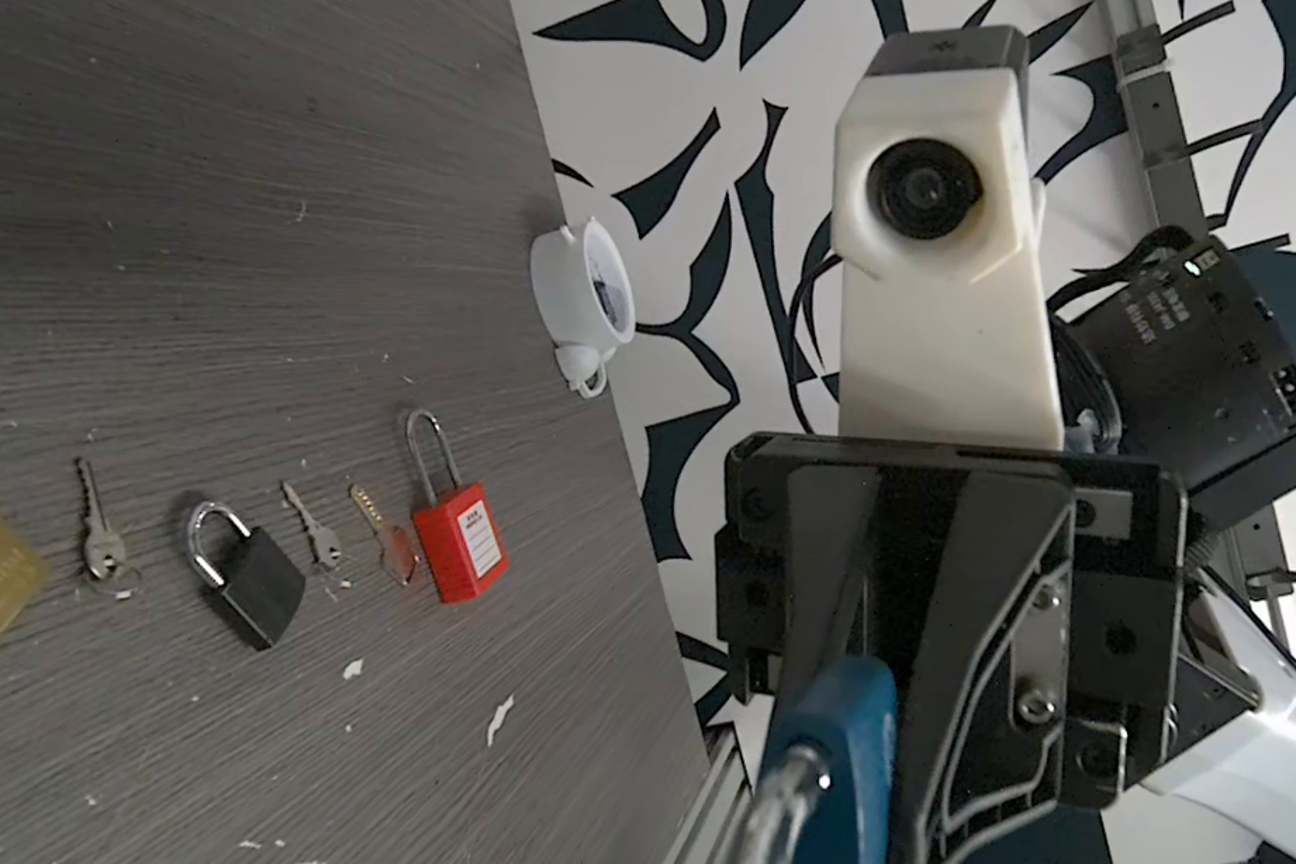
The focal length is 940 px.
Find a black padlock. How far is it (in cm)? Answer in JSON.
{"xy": [261, 584], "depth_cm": 33.6}
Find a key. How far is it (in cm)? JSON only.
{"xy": [100, 536], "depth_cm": 28.9}
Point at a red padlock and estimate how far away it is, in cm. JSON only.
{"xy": [458, 531], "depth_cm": 45.0}
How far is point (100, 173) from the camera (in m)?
0.321
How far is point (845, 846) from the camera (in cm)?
12.0
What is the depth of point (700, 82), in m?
0.775
